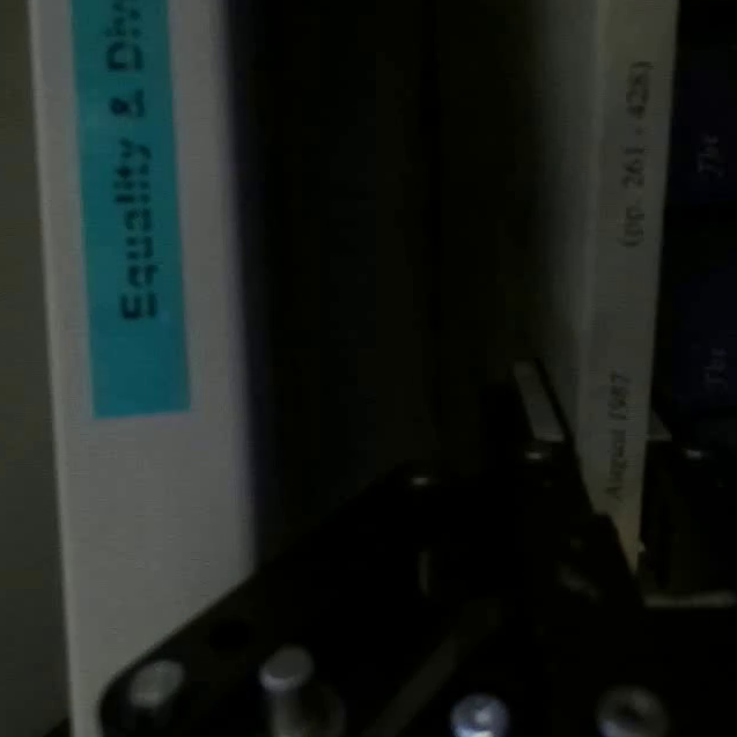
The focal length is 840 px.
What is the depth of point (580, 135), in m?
0.126
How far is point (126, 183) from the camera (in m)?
0.102
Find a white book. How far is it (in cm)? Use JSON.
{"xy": [140, 223], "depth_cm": 10.2}
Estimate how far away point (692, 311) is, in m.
0.204
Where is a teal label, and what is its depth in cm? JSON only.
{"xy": [146, 330], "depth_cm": 10.3}
